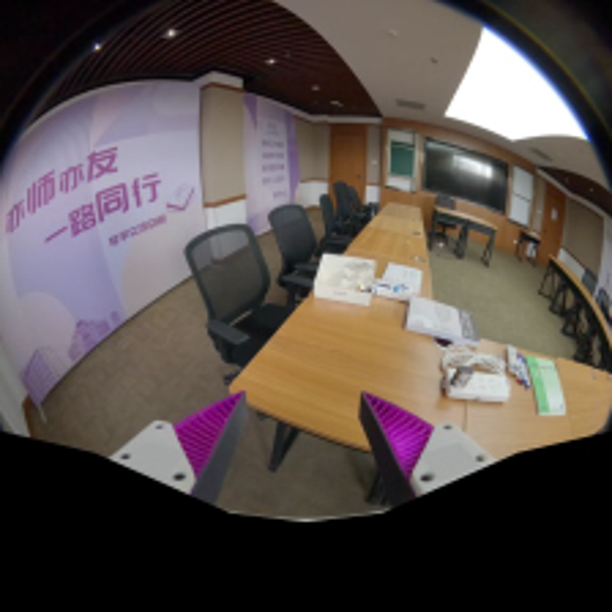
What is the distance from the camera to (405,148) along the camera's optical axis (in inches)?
167.29

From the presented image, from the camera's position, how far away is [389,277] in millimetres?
1061

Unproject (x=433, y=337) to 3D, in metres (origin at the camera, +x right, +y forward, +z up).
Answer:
(0.423, 0.715, -0.108)

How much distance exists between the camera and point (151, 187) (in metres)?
1.709

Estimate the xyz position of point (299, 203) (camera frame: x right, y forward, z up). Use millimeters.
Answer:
(-161, 5056, 2283)

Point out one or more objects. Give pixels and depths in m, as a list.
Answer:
- desk [329, 370]: 0.614 m
- long wooden table [342, 356]: 0.656 m

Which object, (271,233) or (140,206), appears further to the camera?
(271,233)

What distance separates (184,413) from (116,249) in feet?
5.097

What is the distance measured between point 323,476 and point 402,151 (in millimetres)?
5912

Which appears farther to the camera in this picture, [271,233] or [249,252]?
[271,233]

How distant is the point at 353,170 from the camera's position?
511.0 centimetres

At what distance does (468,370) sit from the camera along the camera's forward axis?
482 millimetres

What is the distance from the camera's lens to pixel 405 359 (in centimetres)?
63.9

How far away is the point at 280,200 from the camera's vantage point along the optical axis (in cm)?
411.4

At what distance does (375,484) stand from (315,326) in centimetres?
85.8

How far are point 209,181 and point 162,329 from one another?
166.4cm

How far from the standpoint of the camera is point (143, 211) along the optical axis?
5.688 feet

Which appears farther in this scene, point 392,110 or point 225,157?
point 392,110
